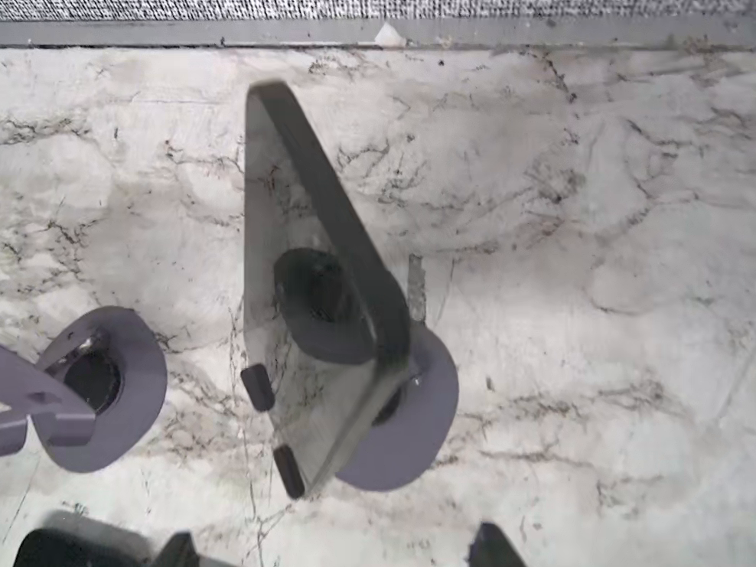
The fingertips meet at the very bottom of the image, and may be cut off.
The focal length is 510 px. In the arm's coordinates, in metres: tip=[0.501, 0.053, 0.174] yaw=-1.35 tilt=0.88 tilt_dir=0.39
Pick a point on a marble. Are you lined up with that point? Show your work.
Marble: at (741, 286)
Spot straight below the gripper: (379, 523)
Offset right in the picture ≈ 0.172 m
Offset up in the picture ≈ 0.094 m
Picture right, in the arm's axes = (cos(yaw), sin(yaw)) = (cos(-1.35), sin(-1.35)) = (0.219, -0.976)
Picture up, in the arm's axes = (-sin(yaw), cos(yaw)) = (0.976, 0.219)
Move = offset right * picture right + offset up * picture up = 0.172 * (0.219, -0.976) + 0.094 * (0.976, 0.219) = (0.129, -0.147) m
New position = tip + move = (0.501, 0.053) + (0.129, -0.147) = (0.630, -0.094) m
Length of the move = sqrt(0.129^2 + (-0.147)^2) = 0.196 m
Lined up (within 0.02 m)? 0.196 >= 0.02, so no
